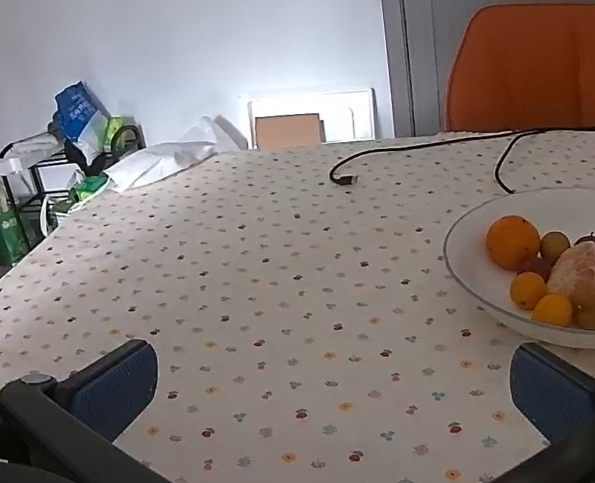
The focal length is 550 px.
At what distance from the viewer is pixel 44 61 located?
6.812 feet

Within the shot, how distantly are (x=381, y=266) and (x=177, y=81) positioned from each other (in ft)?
5.821

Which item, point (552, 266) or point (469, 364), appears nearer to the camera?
point (469, 364)

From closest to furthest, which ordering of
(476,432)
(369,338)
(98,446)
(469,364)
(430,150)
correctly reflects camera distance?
(98,446), (476,432), (469,364), (369,338), (430,150)

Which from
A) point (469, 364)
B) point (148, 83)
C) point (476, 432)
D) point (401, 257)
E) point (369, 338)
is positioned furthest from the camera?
point (148, 83)

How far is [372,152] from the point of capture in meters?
0.698

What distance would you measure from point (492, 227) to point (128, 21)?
1.920 metres

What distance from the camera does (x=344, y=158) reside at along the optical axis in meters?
0.697

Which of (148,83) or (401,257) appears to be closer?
(401,257)

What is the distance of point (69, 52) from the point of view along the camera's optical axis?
204.1 cm

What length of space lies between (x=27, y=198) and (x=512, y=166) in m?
2.205

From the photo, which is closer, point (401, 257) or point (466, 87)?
point (401, 257)

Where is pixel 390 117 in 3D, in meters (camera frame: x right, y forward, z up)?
(0.331, 1.924, 0.442)

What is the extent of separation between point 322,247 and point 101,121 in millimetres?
1785

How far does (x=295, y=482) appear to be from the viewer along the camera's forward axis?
0.270 meters

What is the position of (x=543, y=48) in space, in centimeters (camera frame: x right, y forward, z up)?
(41.4, 83.1, 32.5)

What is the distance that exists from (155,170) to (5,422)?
66.3 cm

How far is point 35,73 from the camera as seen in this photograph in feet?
6.923

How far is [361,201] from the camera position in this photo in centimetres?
57.2

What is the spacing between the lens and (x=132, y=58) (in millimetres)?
2006

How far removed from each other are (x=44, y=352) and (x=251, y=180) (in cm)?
34.8

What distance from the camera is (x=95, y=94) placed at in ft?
6.927

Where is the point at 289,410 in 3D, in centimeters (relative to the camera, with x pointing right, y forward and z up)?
(-0.6, 32.1, -10.1)
